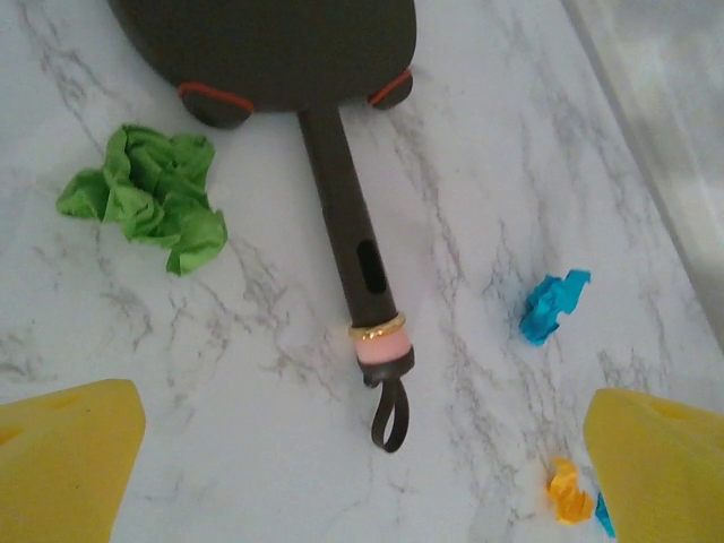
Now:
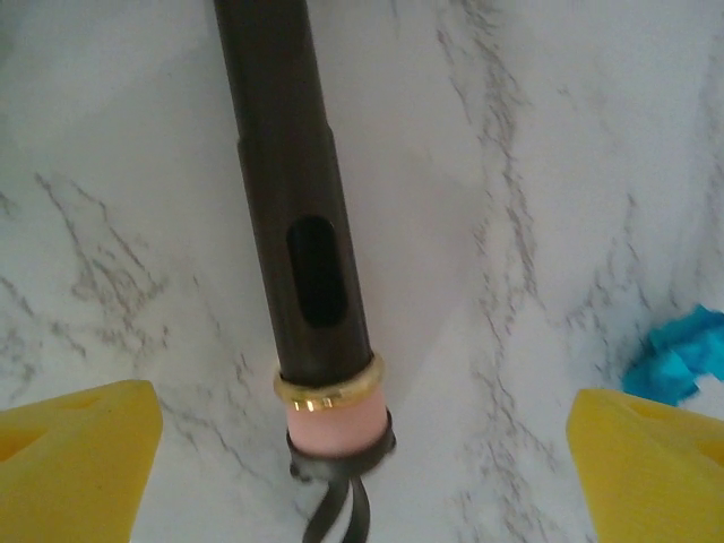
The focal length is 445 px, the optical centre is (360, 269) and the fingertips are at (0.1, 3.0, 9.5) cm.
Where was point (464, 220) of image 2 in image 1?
[422, 243]
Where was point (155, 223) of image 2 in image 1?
[279, 256]
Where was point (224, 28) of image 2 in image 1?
[317, 164]
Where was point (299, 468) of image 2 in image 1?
[370, 377]
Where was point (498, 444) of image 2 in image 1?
[461, 372]
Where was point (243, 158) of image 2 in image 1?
[328, 217]
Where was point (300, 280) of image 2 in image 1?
[363, 272]
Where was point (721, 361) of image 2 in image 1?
[563, 300]
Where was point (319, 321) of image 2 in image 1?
[375, 291]
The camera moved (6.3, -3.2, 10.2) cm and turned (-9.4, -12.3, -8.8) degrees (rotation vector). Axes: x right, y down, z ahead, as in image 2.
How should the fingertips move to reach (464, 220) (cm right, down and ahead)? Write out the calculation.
Match in image 1: (422, 243)
Lens distortion: small
With the camera's turn undone = (422, 243) rotated by (9.4, 12.3, 8.8) degrees = (536, 183)
Shift in x = 536 - 464 = 72 px
Pixels from centre = 536 - 360 = 176 px
Depth = (focal length * move right - pixels from centre * move ahead) / shift = (445 * 6.3 - 176 * 10.2) / 72 = (2803.5 - 1795.2) / 72 = 1008.3 / 72 = 14.0 cm
Right of the camera = (x - centre x) * depth / focal length = (464 - 360) * 14.0 / 445 = 3.3 cm
Down from the camera = (y - centre y) * depth / focal length = (220 - 269) * 14.0 / 445 = -1.5 cm
From the fingertips = (right, down, depth) - fingertips = (3.3, -1.5, 14.0) - (0.1, 3.0, 9.5) = (3.2, -4.5, 4.5) cm
Would the fingertips close on that exact spot? no
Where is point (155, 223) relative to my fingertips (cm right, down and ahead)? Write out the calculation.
Match in image 1: (279, 256)
Lens distortion: small
With the camera's turn undone = (279, 256) rotated by (9.4, 12.3, 8.8) degrees = (383, 178)
Shift in x = 383 - 155 = 228 px
Pixels from centre = 383 - 360 = 23 px
Depth = (focal length * move right - pixels from centre * move ahead) / shift = (445 * 6.3 - 23 * 10.2) / 228 = (2803.5 - 234.6) / 228 = 2568.9 / 228 = 11.3 cm
Right of the camera = (x - centre x) * depth / focal length = (155 - 360) * 11.3 / 445 = -5.2 cm
Down from the camera = (y - centre y) * depth / focal length = (223 - 269) * 11.3 / 445 = -1.2 cm
From the fingertips = (right, down, depth) - fingertips = (-5.2, -1.2, 11.3) - (0.1, 3.0, 9.5) = (-5.3, -4.2, 1.8) cm
Would the fingertips close on that exact spot? no
